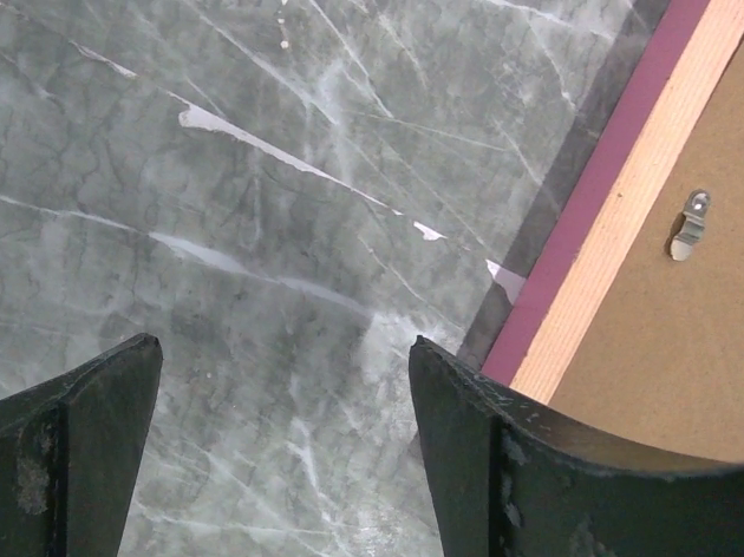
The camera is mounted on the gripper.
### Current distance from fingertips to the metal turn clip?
Around 5.8 inches.

